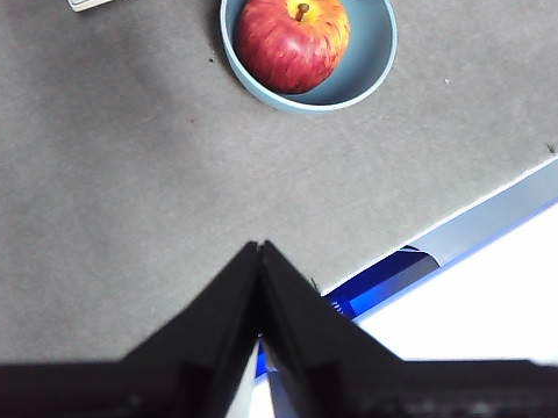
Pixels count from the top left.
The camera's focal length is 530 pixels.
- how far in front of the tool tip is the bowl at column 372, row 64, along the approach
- Approximately 240 millimeters.
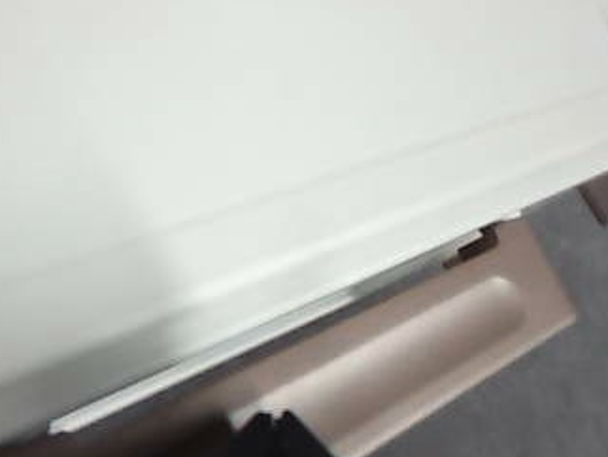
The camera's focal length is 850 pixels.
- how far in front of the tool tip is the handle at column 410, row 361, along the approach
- Approximately 28 millimeters.
